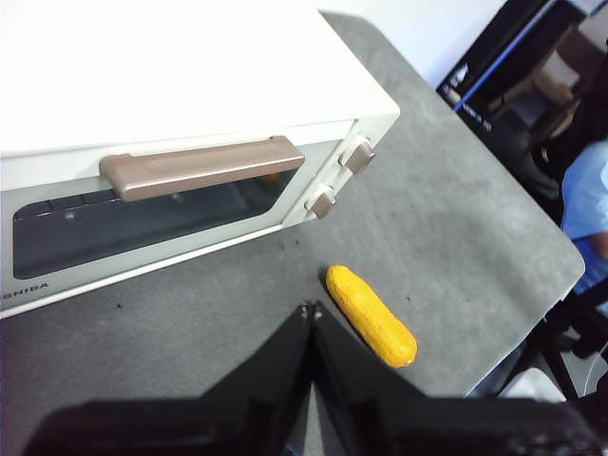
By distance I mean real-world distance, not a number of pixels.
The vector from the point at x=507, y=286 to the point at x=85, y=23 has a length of 25 inches.
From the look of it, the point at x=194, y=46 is 12 inches from the camera.
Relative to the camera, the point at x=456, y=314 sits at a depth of 23 inches.
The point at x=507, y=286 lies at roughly 27 inches from the camera.
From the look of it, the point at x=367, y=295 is 19 inches from the camera.
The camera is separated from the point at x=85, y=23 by 11 inches.
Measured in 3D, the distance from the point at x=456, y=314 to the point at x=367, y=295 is 7 inches.
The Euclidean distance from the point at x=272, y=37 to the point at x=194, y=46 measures 3 inches.
